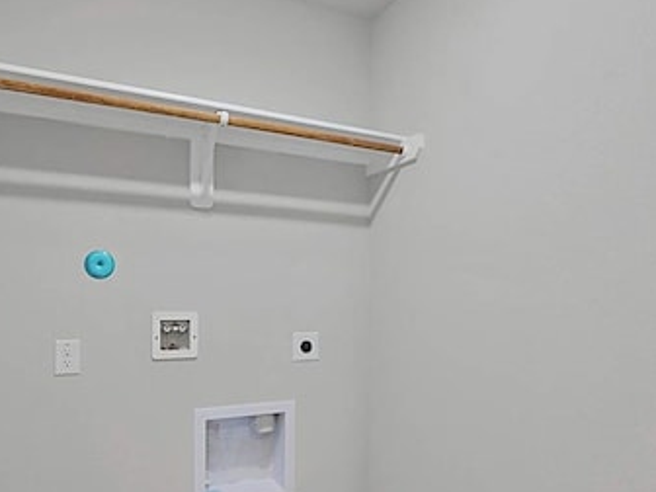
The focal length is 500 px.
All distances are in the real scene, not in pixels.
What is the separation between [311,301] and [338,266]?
204 millimetres

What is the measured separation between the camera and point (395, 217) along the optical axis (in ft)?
6.93

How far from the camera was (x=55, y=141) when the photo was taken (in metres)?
1.74

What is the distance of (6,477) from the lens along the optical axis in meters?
1.55

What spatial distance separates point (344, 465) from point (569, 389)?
1158 mm

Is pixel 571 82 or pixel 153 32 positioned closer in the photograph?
pixel 571 82

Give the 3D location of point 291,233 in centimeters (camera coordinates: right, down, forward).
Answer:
(-15, -4, 210)

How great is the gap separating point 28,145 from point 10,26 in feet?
1.29

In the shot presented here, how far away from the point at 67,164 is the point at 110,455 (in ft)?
3.41

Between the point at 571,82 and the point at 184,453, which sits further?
the point at 184,453

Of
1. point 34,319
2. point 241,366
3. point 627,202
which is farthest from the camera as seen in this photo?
point 241,366

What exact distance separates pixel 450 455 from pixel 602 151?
110cm

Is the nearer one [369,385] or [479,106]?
[479,106]

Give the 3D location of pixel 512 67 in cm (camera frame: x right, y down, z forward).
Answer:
(57, -53, 162)

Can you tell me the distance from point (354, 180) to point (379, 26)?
691 millimetres

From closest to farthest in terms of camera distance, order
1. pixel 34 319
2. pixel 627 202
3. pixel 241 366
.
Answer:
pixel 627 202 → pixel 34 319 → pixel 241 366

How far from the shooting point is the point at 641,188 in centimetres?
122

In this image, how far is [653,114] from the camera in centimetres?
121

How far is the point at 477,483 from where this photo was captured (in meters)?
1.58

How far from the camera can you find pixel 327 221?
2.19 meters

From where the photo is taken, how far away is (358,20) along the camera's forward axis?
238 centimetres

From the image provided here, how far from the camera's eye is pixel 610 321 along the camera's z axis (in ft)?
4.09

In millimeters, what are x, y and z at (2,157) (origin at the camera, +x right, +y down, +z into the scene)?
(-1069, -277, 1665)
